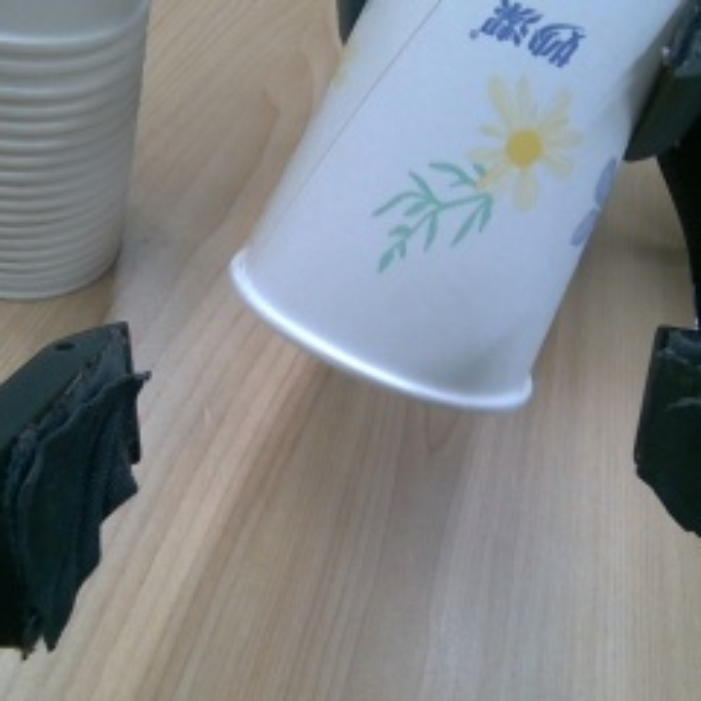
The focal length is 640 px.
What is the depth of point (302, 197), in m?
0.111
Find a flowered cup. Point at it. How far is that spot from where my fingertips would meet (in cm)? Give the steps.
Where the fingertips would meet: pixel (377, 392), depth ≈ 11.4 cm
Flowered cup: pixel (407, 261), depth ≈ 10.5 cm
Ahead = object depth − fingertip depth = 10.5 − 11.4 = -0.9 cm
Right of the fingertips ≈ 0.4 cm
Down from the fingertips ≈ -2.2 cm
Distance = √(ahead² + right² + down²) = √((-0.9)² + 0.4² + (-2.2)²) = 2.4 cm
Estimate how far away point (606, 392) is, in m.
0.282
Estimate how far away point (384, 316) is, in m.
0.107
